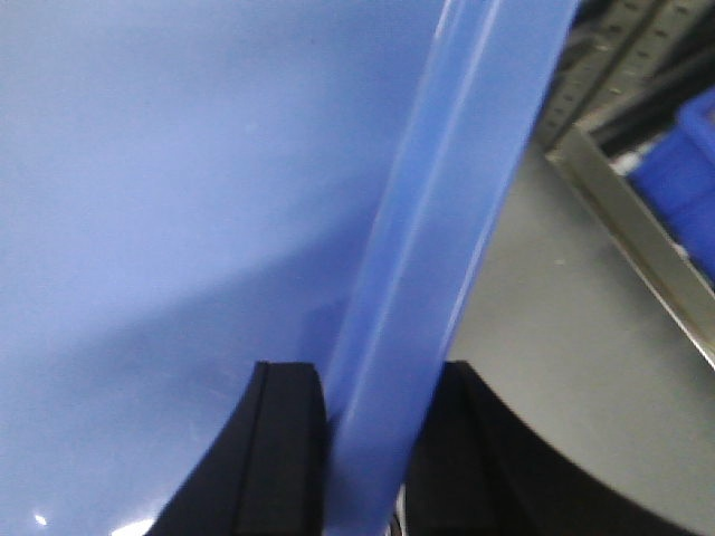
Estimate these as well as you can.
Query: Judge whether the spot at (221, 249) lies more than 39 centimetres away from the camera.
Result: no
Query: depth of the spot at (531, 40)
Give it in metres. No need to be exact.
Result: 0.10 metres
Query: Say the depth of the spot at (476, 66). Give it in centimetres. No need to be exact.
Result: 10 centimetres
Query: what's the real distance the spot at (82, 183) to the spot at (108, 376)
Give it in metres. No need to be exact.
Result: 0.06 metres
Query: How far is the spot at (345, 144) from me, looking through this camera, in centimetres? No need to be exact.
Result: 16 centimetres
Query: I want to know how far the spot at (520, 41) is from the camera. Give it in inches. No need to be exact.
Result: 4 inches
